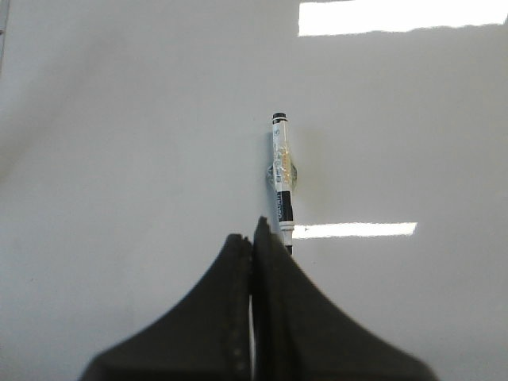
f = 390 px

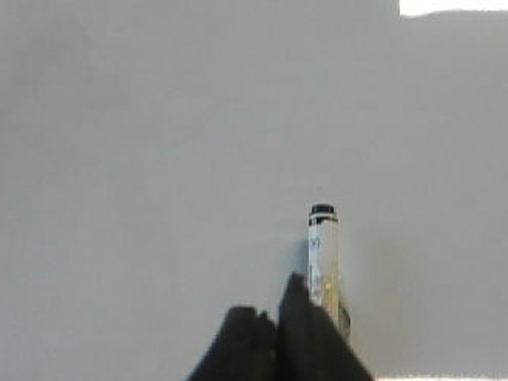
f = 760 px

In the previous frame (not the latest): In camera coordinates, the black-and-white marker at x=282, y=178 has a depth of 36.8 cm.
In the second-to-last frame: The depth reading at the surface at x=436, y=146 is 39.6 cm.
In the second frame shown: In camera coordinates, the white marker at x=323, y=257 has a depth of 40.9 cm.
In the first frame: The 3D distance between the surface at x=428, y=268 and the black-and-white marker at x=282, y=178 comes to 16.1 cm.
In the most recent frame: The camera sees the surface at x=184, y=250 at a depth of 41.9 cm.
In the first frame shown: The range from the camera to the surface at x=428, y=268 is 36.8 cm.
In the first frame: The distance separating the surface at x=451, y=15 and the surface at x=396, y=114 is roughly 13.2 cm.
